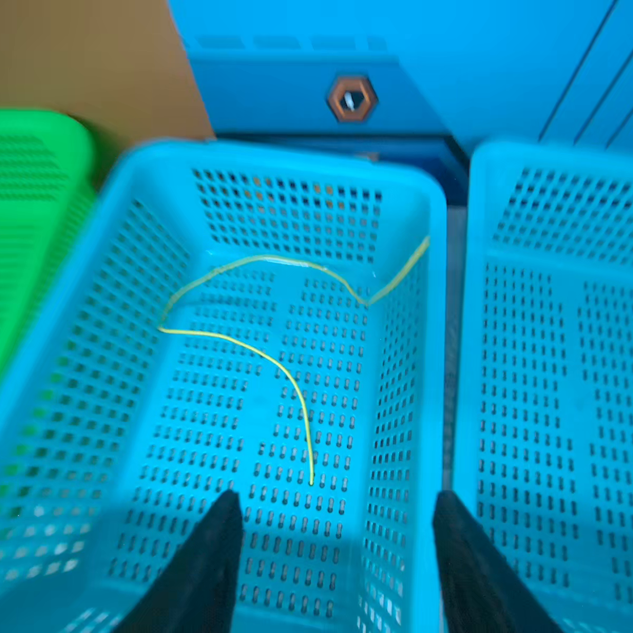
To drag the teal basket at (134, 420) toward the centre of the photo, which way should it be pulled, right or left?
Right
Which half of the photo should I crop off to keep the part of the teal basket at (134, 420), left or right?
Right
